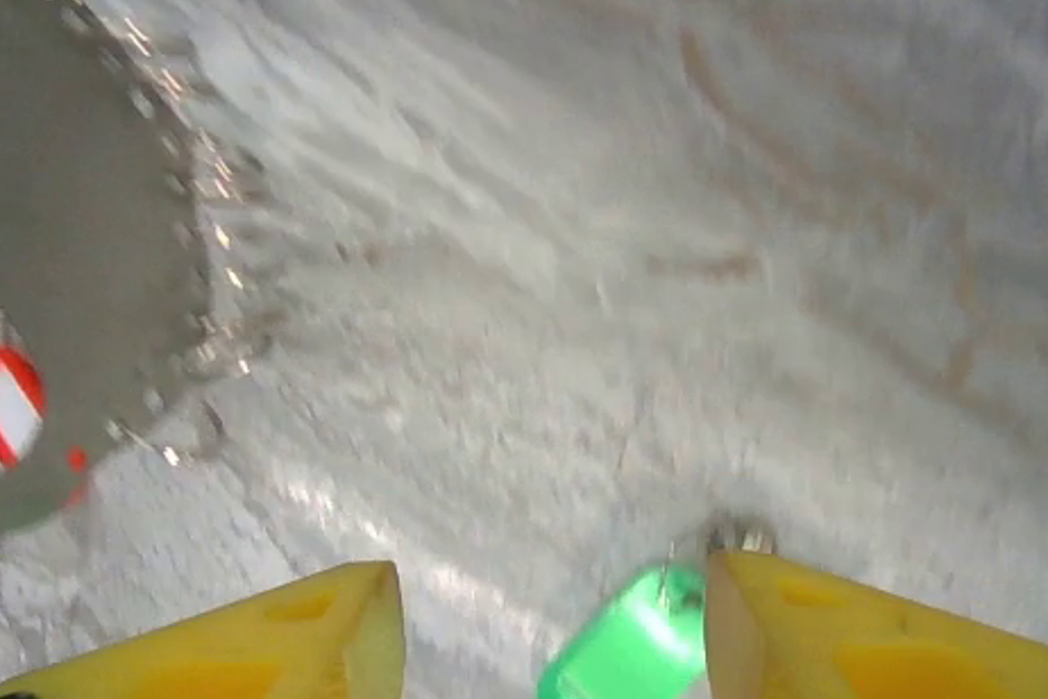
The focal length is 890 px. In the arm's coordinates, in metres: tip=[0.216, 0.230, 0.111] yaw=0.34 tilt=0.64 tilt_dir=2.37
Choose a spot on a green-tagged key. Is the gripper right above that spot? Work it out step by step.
Green-tagged key: at (636, 659)
Where the gripper would land: (697, 489)
Error right in the image ≈ -0.014 m
Error up in the image ≈ -0.033 m
Image right, in the arm's axes = (cos(yaw), sin(yaw)) = (cos(0.34), sin(0.34)) = (0.943, 0.333)
Image up, in the arm's axes = (-sin(yaw), cos(yaw)) = (-0.333, 0.943)
Move = error right * image right + error up * image up = -0.014 * (0.943, 0.333) + (-0.033) * (-0.333, 0.943) = (-0.002, -0.036) m
Target = tip + move = (0.216, 0.230) + (-0.002, -0.036) = (0.214, 0.194) m
Distance to move = sqrt((-0.002)^2 + (-0.036)^2) = 0.036 m
Lined up (within 0.02 m)? 0.036 >= 0.02, so no
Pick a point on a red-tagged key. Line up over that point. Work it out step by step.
Red-tagged key: at (1, 386)
Where the gripper would land: (697, 489)
Error right in the image ≈ -0.181 m
Error up in the image ≈ 0.024 m
Image right, in the arm's axes = (cos(yaw), sin(yaw)) = (cos(0.34), sin(0.34)) = (0.943, 0.333)
Image up, in the arm's axes = (-sin(yaw), cos(yaw)) = (-0.333, 0.943)
Move = error right * image right + error up * image up = -0.181 * (0.943, 0.333) + 0.024 * (-0.333, 0.943) = (-0.179, -0.038) m
Target = tip + move = (0.216, 0.230) + (-0.179, -0.038) = (0.037, 0.192) m
Distance to move = sqrt((-0.179)^2 + (-0.038)^2) = 0.183 m
Lined up before the move (within 0.02 m)? 0.183 >= 0.02, so no
